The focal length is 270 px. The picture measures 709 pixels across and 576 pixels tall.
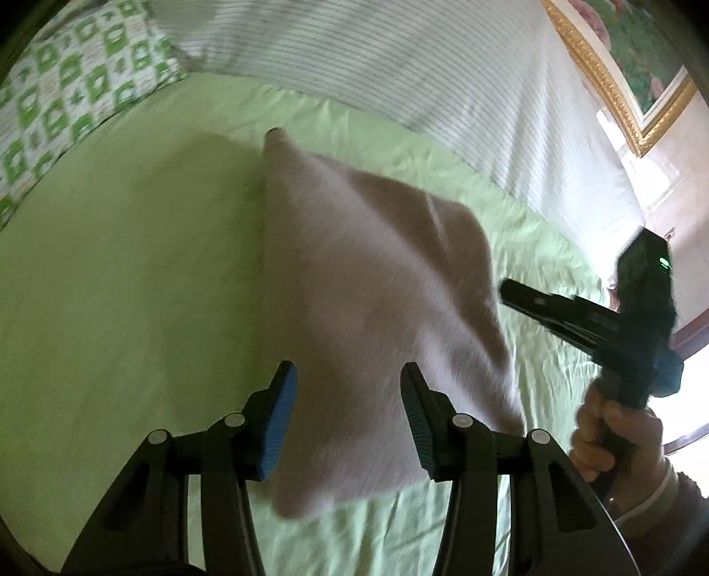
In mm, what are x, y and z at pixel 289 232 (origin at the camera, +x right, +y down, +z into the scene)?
(-41, -44, 176)

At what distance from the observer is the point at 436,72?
0.22 meters

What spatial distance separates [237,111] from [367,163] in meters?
0.16

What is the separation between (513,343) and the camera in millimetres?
300

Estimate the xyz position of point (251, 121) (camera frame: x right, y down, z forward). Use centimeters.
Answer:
(-10.5, -18.8, 23.1)

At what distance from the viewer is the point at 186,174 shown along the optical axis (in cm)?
19.3

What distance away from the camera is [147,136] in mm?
182

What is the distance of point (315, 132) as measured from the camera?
0.852ft

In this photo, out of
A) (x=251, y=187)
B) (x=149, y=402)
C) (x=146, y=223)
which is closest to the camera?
(x=149, y=402)

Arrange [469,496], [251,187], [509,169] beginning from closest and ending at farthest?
[469,496] < [251,187] < [509,169]

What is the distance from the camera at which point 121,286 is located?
0.488 feet

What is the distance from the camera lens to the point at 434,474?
2.53 inches

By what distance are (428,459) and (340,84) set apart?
35.6 centimetres

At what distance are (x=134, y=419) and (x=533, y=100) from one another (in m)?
0.56

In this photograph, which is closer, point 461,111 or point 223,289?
point 223,289

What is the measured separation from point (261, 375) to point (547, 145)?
514mm

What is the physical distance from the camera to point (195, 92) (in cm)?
20.9

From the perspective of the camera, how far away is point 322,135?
10.35 inches

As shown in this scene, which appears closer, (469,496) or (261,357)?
(469,496)

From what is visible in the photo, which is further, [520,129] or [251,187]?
[520,129]

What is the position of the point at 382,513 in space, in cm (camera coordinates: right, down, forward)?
(2.4, 16.5, 16.3)

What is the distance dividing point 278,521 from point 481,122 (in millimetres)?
479

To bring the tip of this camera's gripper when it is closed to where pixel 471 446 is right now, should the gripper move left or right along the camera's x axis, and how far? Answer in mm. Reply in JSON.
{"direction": "right", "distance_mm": 34}

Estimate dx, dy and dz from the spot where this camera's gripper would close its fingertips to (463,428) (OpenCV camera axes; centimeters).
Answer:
(3.4, 0.4, -6.0)

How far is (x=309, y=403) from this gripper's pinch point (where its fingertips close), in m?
0.04

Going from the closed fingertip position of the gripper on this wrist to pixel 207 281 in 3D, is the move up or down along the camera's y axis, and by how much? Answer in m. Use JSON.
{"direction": "up", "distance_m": 0.047}

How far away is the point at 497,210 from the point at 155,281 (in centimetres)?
44.3
